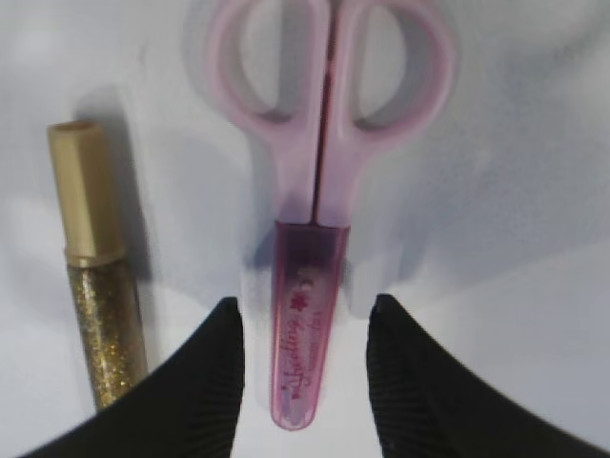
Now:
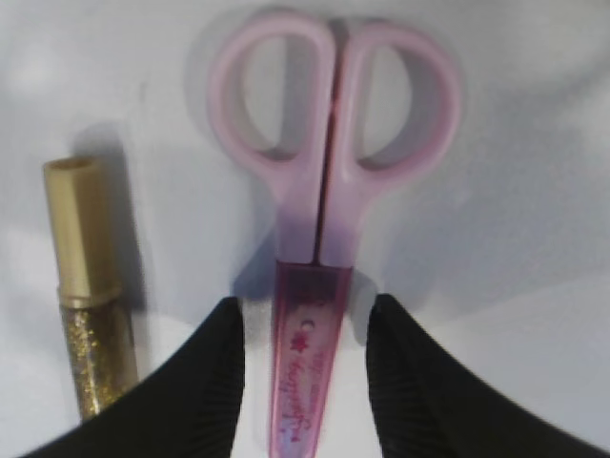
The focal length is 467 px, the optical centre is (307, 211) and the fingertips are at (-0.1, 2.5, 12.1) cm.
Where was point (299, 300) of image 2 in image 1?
[298, 260]
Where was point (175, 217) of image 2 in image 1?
[177, 180]
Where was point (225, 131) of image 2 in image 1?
[223, 93]
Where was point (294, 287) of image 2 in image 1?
[294, 247]
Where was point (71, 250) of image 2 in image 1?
[76, 211]
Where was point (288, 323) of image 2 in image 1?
[288, 283]
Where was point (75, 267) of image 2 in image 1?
[81, 228]
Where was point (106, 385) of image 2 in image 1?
[113, 343]
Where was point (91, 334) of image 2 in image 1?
[98, 293]
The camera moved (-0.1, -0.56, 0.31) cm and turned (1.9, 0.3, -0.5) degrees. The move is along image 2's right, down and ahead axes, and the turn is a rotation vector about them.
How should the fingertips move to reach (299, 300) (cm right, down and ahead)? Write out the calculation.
Same point in image 1: (298, 260)
Lens distortion: small
With the camera's turn undone = (298, 260) rotated by (-1.9, -0.3, 0.5) degrees = (295, 276)
Shift in y = 276 - 300 = -24 px
Pixels from centre = 276 - 211 = 65 px
Depth = (focal length · move down - pixels from centre · move ahead) / shift = (467 · (-0.56) - 65 · 0.31) / (-24) = (-261.52 - 20.15) / (-24) = -281.67 / (-24) = 11.7 cm
Right of the camera = (x - centre x) · depth / focal length = (299 - 307) · 11.7 / 467 = -0.2 cm
Down from the camera = (y - centre y) · depth / focal length = (300 - 211) · 11.7 / 467 = 2.2 cm
From the fingertips = (right, down, depth) - fingertips = (-0.2, 2.2, 11.7) - (-0.1, 2.5, 12.1) = (-0.1, -0.3, -0.4) cm
Between the fingers? yes
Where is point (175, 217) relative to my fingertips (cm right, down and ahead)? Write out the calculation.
Same point in image 1: (177, 180)
Lens distortion: small
With the camera's turn undone = (177, 180) rotated by (-1.9, -0.3, 0.5) degrees = (175, 194)
Shift in y = 194 - 217 = -23 px
Pixels from centre = 194 - 211 = -17 px
Depth = (focal length · move down - pixels from centre · move ahead) / shift = (467 · (-0.56) - (-17) · 0.31) / (-23) = (-261.52 - (-5.27)) / (-23) = -256.25 / (-23) = 11.1 cm
Right of the camera = (x - centre x) · depth / focal length = (175 - 307) · 11.1 / 467 = -3.1 cm
Down from the camera = (y - centre y) · depth / focal length = (217 - 211) · 11.1 / 467 = 0.1 cm
From the fingertips = (right, down, depth) - fingertips = (-3.1, 0.1, 11.1) - (-0.1, 2.5, 12.1) = (-3.0, -2.4, -1.0) cm
Between the fingers? no
